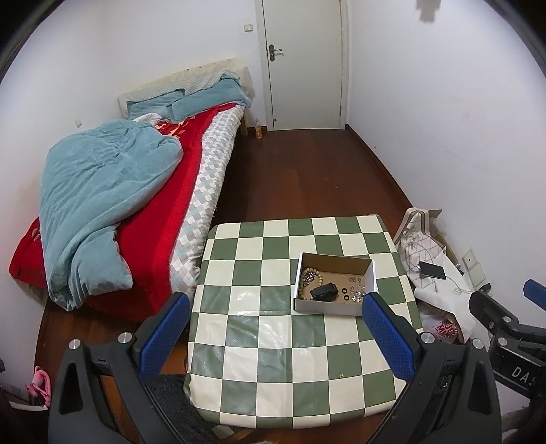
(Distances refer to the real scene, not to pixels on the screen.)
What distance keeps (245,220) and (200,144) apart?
546mm

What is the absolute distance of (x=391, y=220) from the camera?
48.90 inches

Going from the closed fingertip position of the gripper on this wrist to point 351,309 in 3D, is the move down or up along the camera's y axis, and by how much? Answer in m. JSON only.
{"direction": "down", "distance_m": 0.133}

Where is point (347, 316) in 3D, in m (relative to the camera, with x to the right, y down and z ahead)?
(0.172, 0.200, 0.448)

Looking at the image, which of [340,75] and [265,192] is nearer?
[265,192]

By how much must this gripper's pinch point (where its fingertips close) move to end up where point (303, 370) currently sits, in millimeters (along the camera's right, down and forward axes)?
(61, 260, 242)

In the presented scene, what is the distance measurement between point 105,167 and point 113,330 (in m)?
0.872

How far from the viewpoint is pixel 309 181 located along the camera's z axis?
5.082ft

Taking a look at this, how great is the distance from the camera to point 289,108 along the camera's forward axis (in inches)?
81.06

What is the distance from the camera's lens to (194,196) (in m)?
0.761

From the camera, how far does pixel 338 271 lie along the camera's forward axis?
51.8cm

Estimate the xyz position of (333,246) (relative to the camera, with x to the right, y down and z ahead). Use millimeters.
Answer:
(167, 43, 587)

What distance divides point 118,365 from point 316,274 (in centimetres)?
50.6

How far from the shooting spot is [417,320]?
408mm

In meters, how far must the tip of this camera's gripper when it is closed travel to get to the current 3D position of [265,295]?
0.393

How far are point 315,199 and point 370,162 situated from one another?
0.809 metres

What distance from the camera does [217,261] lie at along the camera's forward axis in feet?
1.897

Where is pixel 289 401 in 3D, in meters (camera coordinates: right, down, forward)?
(0.031, 0.348, 0.327)

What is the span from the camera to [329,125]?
221.4 centimetres

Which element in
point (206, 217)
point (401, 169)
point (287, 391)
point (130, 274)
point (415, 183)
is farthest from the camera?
point (401, 169)

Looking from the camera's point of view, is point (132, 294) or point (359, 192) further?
point (359, 192)

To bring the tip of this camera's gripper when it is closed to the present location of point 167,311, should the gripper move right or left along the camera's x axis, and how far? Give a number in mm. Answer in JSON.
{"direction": "left", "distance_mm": 54}

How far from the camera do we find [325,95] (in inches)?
75.39

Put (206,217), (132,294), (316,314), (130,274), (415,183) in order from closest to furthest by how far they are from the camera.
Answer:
(316,314), (130,274), (132,294), (206,217), (415,183)

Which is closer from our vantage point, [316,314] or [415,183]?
[316,314]

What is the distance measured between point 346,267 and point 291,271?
143 millimetres

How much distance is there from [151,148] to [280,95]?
1707mm
